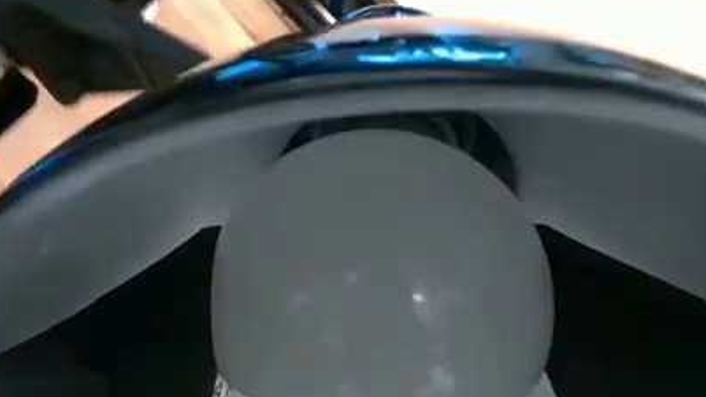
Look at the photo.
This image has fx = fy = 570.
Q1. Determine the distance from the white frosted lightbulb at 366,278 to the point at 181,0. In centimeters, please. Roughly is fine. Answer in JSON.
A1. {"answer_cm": 56}

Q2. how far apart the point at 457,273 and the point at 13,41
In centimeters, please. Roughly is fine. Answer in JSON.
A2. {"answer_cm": 17}

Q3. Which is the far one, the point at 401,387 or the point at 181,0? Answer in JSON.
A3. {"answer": "point at 181,0"}

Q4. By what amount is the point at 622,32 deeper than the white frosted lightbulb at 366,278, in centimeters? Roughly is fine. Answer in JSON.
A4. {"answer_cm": 63}

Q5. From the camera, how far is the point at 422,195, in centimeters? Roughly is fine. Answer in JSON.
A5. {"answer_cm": 9}

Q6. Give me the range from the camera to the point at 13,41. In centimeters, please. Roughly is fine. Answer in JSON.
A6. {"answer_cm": 18}

